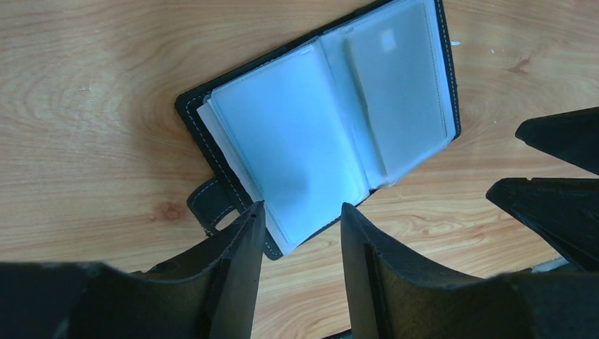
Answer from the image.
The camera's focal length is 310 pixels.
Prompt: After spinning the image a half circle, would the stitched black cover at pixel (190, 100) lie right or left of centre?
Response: right

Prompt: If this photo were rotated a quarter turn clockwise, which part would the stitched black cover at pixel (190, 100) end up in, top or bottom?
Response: top

